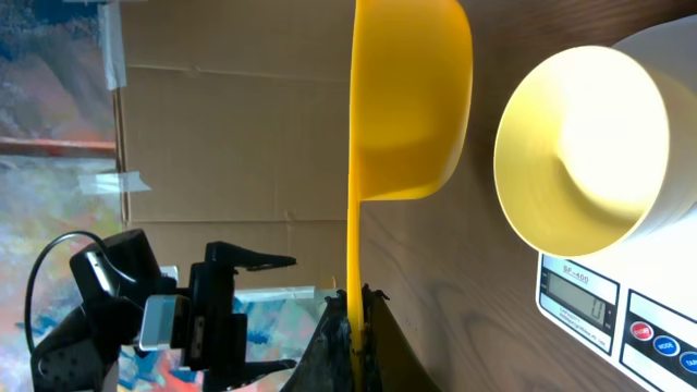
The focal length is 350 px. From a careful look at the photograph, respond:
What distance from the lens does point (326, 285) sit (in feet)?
3.437

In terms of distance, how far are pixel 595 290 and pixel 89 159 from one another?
39.27 inches

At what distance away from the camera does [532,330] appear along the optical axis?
334mm

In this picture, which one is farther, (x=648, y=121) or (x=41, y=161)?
(x=41, y=161)

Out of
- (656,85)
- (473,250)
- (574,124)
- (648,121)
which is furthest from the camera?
(473,250)

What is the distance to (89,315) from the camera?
0.357 meters

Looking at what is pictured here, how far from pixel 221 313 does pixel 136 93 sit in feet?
2.269

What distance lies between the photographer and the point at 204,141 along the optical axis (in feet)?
2.866

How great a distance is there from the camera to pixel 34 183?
82.9cm

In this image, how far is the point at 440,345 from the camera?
506mm

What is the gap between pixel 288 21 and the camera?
86.7cm

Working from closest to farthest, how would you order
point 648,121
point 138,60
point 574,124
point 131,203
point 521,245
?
point 648,121 → point 574,124 → point 521,245 → point 138,60 → point 131,203

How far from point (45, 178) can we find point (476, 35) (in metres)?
0.974

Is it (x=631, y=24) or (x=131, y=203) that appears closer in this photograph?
(x=631, y=24)

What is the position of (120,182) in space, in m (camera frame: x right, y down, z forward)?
(-0.550, -0.030, 0.858)

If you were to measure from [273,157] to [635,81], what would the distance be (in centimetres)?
82.1

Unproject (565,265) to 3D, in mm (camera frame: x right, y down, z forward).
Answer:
(171, 55, 272)

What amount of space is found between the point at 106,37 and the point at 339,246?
2.513 feet

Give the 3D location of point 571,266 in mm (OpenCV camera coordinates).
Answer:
(171, 54, 266)

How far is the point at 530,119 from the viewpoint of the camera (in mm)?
245

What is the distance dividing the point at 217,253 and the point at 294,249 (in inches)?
25.55

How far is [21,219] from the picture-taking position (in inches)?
33.09
